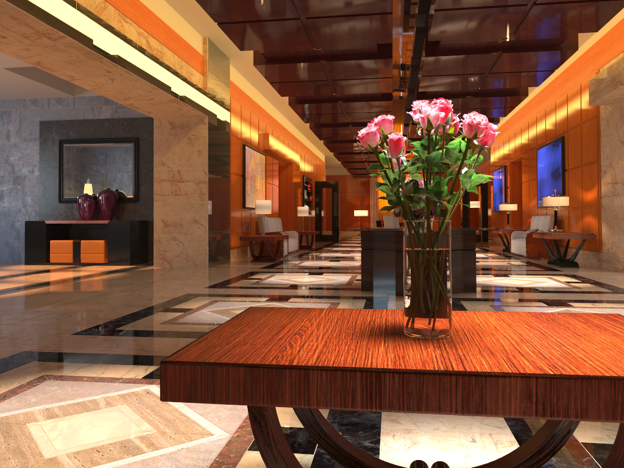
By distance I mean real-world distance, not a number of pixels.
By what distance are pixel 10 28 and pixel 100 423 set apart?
460 centimetres

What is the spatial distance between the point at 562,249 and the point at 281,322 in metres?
11.5

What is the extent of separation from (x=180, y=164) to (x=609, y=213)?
750 centimetres

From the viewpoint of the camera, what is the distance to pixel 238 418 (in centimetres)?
226

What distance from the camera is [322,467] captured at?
1.81 metres

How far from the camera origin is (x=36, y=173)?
11.4 meters

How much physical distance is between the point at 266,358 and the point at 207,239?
28.8 ft

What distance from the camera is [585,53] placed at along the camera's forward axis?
10.1 metres

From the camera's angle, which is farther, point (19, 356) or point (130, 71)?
point (130, 71)

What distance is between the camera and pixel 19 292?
250 inches

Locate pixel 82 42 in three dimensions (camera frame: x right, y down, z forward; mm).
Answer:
(-2467, -1822, 5806)

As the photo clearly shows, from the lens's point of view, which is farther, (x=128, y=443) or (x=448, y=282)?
(x=128, y=443)

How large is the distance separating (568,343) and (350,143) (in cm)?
1593

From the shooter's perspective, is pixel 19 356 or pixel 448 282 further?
pixel 19 356

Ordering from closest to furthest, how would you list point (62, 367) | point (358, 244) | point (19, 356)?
point (62, 367) < point (19, 356) < point (358, 244)

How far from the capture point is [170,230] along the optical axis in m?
9.84

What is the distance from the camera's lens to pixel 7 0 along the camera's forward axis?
4.67 metres

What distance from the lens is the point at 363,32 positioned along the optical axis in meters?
7.03

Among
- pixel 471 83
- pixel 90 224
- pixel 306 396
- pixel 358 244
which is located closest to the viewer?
pixel 306 396

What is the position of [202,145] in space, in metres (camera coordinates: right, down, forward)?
(-1.99, -1.21, 9.78)

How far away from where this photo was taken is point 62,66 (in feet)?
21.7

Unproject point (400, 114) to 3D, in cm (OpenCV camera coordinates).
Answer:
(276, -306, 1693)

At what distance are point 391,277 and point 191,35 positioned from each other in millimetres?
5736
